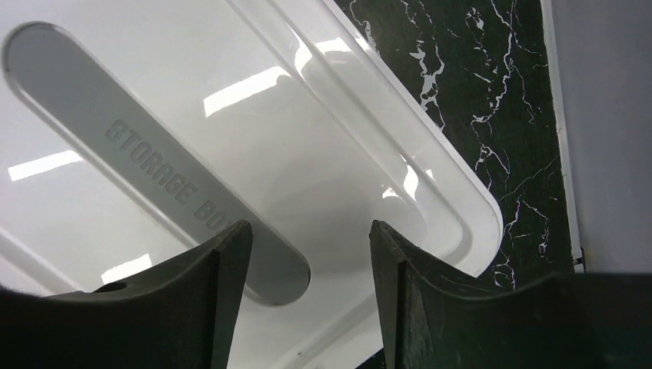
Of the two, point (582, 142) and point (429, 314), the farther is point (582, 142).
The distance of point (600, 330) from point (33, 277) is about 0.225m.
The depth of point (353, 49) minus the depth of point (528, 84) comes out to -0.146m.
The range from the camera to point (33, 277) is 0.168m.
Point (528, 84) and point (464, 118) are 0.064m apart.
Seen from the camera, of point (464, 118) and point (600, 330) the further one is point (464, 118).
